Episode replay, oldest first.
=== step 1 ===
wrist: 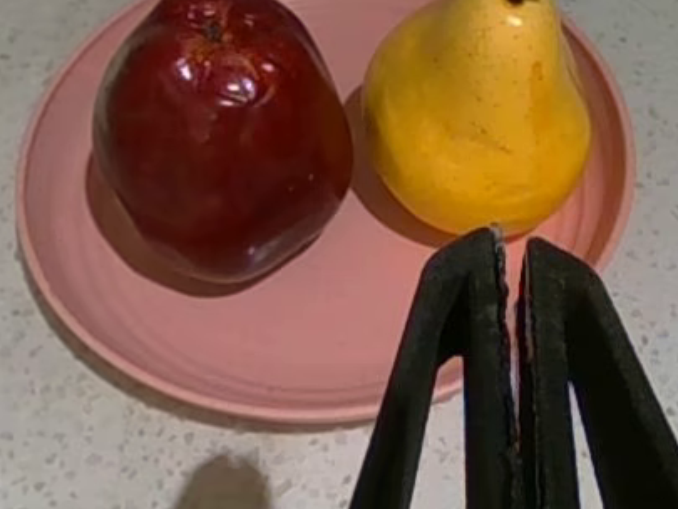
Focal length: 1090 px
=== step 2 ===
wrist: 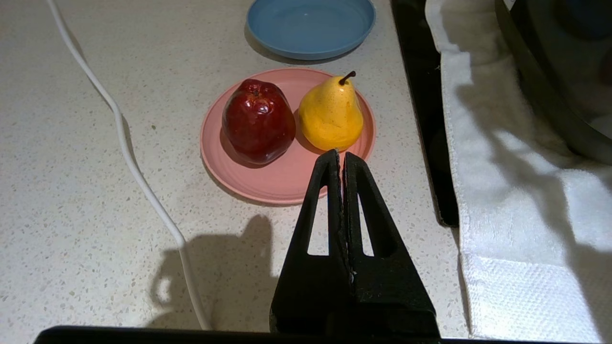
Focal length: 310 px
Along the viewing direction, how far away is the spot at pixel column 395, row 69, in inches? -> about 17.7 inches
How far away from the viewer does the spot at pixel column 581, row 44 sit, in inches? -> about 11.5 inches
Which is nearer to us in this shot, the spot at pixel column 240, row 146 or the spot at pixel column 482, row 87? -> the spot at pixel column 240, row 146
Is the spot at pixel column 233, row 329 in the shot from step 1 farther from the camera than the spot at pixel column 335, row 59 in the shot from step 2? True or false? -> false
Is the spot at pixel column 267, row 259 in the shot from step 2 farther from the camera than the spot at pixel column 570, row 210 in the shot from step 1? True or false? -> false
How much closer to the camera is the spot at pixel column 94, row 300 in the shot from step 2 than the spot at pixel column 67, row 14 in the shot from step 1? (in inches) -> 6.2 inches
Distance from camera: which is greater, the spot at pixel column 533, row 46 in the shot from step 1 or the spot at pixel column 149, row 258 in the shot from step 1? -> the spot at pixel column 149, row 258 in the shot from step 1
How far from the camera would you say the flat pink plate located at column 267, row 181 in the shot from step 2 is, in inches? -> about 13.6 inches
